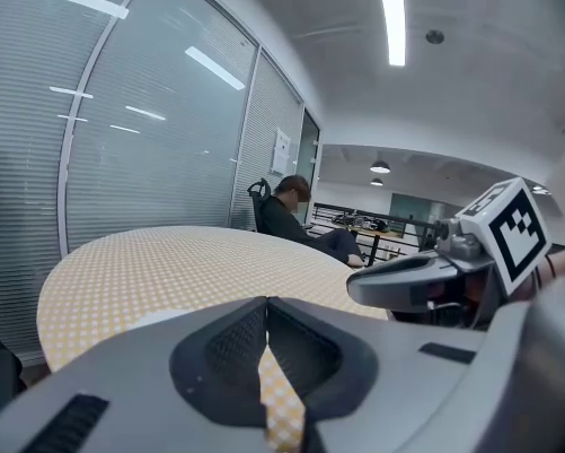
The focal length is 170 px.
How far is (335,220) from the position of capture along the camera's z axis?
234.5 centimetres

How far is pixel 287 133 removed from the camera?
180.5 cm

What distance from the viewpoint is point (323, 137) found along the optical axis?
2.88m

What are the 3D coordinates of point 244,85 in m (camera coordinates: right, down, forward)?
(-0.276, -1.118, 1.071)

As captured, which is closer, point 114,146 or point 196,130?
point 114,146

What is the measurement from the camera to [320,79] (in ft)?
7.72

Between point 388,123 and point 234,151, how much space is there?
8.947 feet

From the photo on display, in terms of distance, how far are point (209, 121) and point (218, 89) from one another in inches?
9.79

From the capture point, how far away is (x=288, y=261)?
641mm

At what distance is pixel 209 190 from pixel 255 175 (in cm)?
52.2

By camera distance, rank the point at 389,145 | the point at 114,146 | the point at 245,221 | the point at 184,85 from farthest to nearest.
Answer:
the point at 389,145 → the point at 245,221 → the point at 184,85 → the point at 114,146

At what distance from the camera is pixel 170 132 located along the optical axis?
72.9cm

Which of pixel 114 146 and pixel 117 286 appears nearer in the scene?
pixel 117 286

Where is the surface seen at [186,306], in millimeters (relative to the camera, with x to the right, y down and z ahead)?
(-183, 161, 287)

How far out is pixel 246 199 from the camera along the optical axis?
56.72 inches

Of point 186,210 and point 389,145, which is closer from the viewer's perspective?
point 186,210

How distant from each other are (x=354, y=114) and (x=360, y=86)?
0.59 meters

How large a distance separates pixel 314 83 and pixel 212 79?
2.08 meters

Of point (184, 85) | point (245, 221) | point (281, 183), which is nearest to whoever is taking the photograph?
point (184, 85)

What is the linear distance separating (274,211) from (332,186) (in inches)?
193.31

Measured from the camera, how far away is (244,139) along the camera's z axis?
1239mm

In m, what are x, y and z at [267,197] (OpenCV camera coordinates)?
(-0.100, -0.204, 1.164)

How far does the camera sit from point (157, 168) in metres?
0.72
